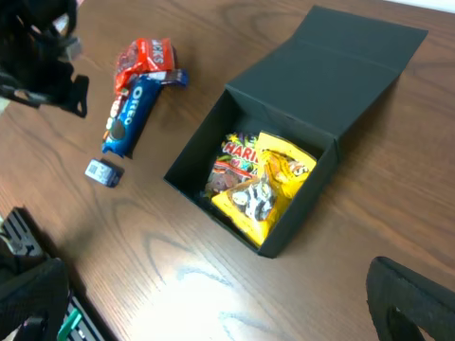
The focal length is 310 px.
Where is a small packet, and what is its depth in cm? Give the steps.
Position in the image: (147, 57)
Endpoints: (117, 71), (171, 46)
Size in the image = sqrt((171 - 117)**2 + (71 - 46)**2) = 60 px
Physical size ~ 13.6 cm
Distance from the camera = focal length * physical size / size in the image = 310 * 13.6 / 60 = 70.3 cm
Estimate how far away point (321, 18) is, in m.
0.56
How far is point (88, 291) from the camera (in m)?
0.58
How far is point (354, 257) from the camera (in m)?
0.41
